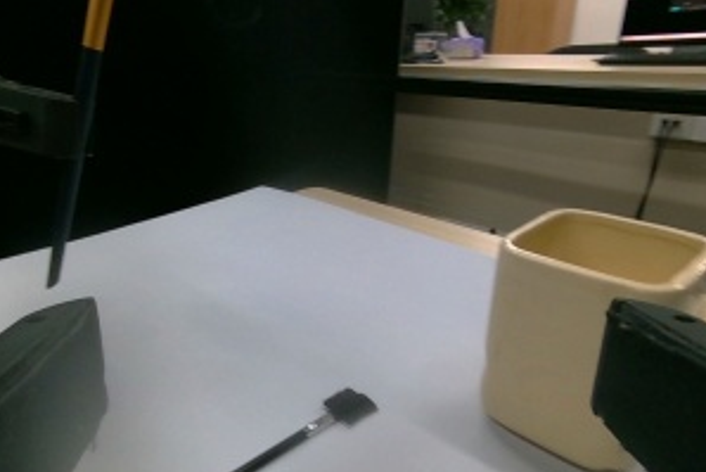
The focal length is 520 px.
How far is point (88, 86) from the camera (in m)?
0.200
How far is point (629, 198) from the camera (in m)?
1.368
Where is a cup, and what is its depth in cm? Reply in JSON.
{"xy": [553, 288], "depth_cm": 23.7}
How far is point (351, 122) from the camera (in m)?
1.411
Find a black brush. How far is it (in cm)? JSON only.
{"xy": [349, 406], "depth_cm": 31.5}
